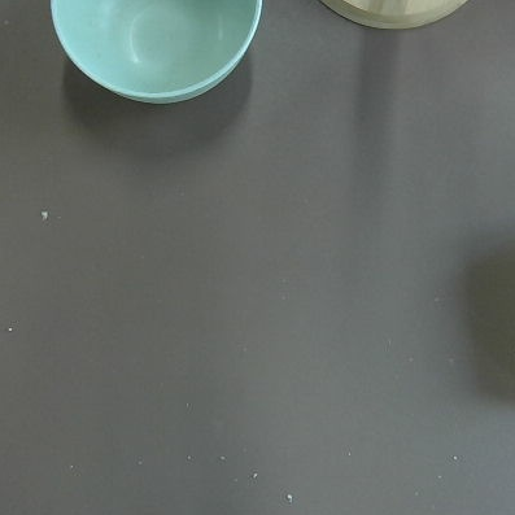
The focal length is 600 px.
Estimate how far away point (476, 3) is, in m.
0.44
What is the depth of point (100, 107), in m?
0.43
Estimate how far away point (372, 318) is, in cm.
41.3
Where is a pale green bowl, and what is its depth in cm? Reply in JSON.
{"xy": [157, 13], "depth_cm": 42.8}
